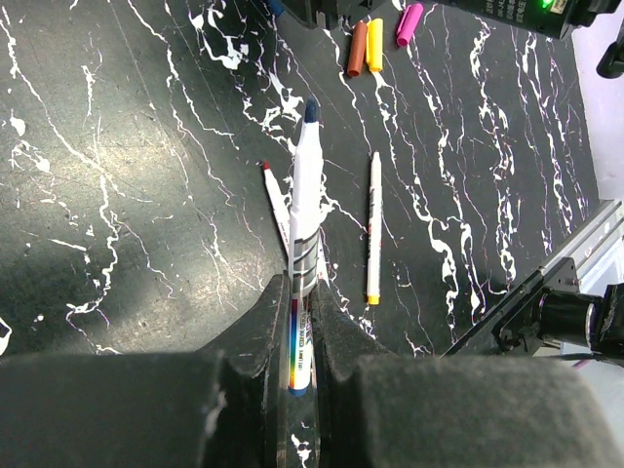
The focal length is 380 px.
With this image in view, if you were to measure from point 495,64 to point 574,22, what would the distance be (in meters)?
0.316

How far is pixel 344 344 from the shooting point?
8.3 centimetres

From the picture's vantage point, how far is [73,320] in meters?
0.210

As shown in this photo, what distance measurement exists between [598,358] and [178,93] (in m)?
0.487

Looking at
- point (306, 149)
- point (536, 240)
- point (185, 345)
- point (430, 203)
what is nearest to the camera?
point (306, 149)

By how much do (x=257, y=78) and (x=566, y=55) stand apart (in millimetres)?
491

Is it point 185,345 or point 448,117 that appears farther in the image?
point 448,117

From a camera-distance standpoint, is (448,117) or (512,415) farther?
(448,117)

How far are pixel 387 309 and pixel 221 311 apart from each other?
0.155 meters

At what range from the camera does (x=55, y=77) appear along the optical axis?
0.204m

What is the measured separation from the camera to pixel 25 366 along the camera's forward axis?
1.30 inches

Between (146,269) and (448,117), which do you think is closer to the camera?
(146,269)

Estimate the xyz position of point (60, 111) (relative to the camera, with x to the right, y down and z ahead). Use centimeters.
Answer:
(-13.3, -6.8, 20.6)

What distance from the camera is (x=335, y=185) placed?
308 mm

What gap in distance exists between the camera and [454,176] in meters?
0.391

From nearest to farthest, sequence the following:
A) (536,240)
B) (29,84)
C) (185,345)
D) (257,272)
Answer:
(29,84) → (185,345) → (257,272) → (536,240)

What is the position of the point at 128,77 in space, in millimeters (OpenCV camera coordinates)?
(-105, -94, 224)

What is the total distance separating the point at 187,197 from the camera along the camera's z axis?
0.244 m

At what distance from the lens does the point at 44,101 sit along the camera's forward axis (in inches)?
7.94

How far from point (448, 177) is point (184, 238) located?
0.269 metres

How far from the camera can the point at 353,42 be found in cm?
30.9

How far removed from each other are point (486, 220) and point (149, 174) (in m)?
0.353

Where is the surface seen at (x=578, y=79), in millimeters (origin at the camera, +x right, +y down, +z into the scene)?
(394, -226, 545)
